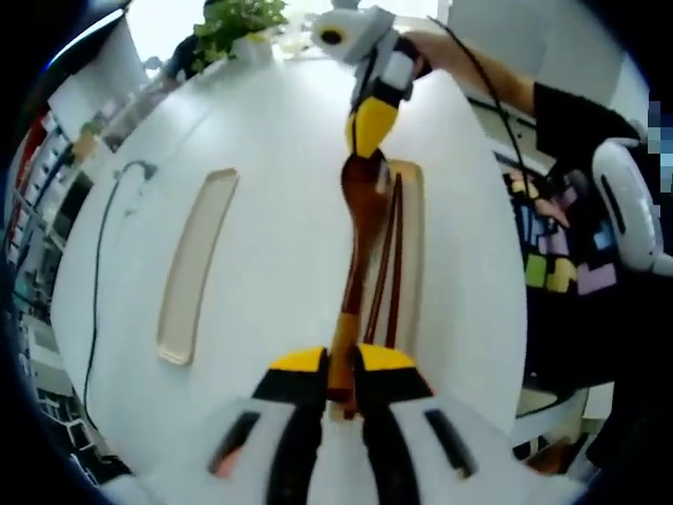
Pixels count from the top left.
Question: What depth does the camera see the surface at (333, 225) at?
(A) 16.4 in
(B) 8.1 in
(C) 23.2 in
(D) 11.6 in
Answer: B

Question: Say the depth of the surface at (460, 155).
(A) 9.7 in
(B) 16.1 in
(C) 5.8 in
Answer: A

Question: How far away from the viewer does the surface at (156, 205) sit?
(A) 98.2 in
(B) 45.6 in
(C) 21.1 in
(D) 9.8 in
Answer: D

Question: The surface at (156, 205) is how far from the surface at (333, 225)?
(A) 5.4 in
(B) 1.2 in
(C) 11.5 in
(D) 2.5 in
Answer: C

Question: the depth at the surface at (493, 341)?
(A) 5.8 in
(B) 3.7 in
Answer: A

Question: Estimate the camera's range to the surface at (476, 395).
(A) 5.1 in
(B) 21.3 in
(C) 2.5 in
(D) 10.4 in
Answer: A

